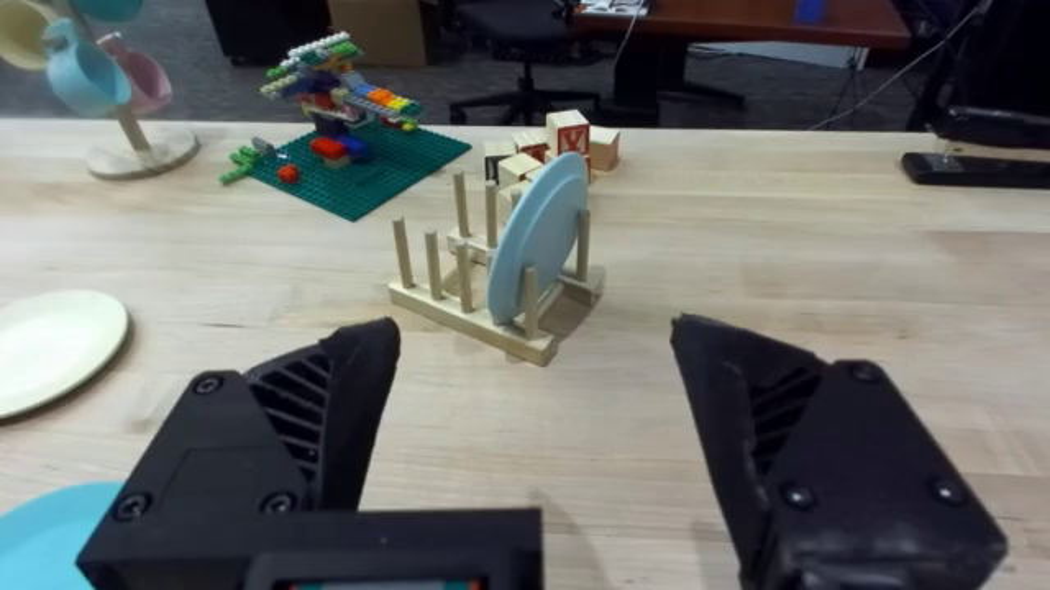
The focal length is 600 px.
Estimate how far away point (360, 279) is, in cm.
45.0
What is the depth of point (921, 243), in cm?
47.6
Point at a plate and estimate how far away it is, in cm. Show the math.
Pixel: (537, 240)
Edges: (505, 322), (572, 153)
Apparent size = sqrt((572 - 505)**2 + (322 - 153)**2) = 182 px
Actual size ~ 10.8 cm
Distance from the camera = focal length * actual size / apparent size = 600 * 10.8 / 182 = 35.6 cm
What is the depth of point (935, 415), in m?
0.348
